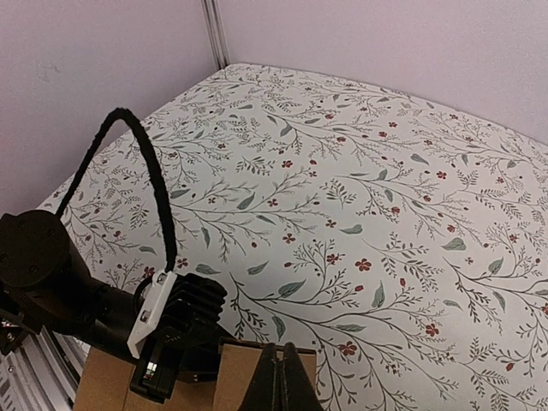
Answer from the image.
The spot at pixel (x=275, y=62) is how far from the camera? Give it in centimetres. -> 71.2 centimetres
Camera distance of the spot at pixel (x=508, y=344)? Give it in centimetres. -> 21.4 centimetres
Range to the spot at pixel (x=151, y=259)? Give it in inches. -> 13.7 inches
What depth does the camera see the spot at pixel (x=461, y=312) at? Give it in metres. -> 0.251 metres
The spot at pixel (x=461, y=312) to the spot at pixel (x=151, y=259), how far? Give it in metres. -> 0.371 metres
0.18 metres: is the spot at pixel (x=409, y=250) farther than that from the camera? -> Yes
